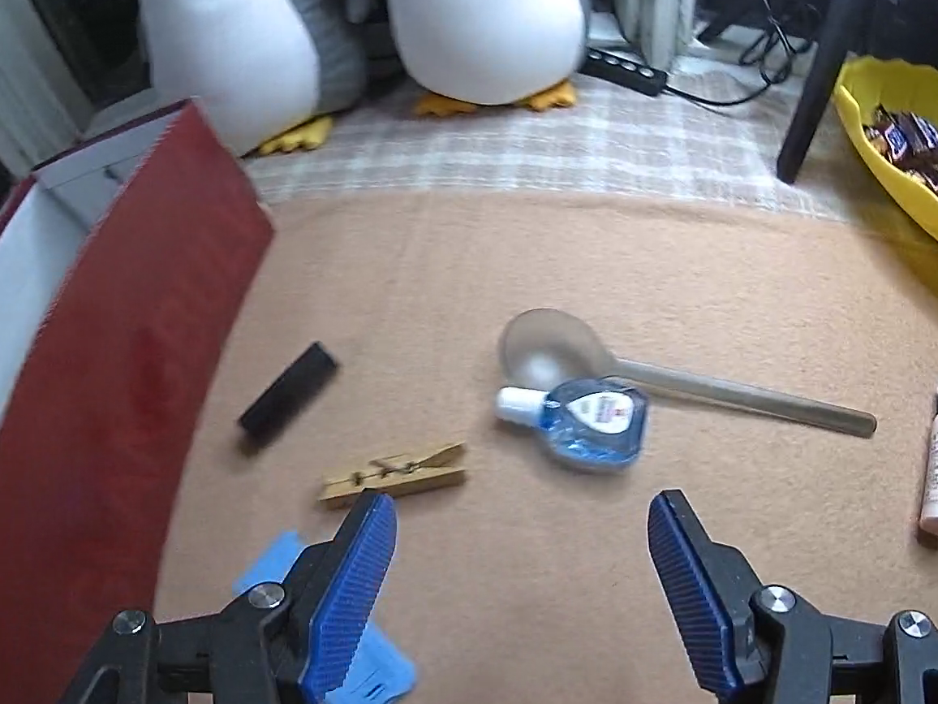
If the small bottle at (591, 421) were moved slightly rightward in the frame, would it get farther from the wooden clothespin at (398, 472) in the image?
Yes
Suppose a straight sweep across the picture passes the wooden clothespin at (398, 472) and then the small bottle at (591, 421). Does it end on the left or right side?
Right
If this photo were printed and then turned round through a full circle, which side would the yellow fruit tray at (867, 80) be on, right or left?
Right
